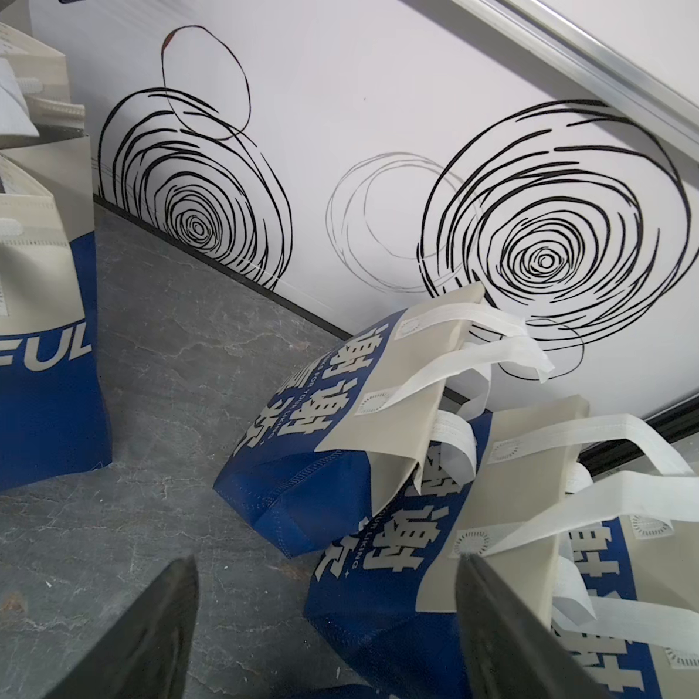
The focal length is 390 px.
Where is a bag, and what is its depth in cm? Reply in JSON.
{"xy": [333, 445], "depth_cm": 26.6}
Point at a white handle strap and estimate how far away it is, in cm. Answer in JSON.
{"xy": [517, 350], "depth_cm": 29.7}
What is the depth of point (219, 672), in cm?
35.0
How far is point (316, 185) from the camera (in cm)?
53.1
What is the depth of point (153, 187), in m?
0.599
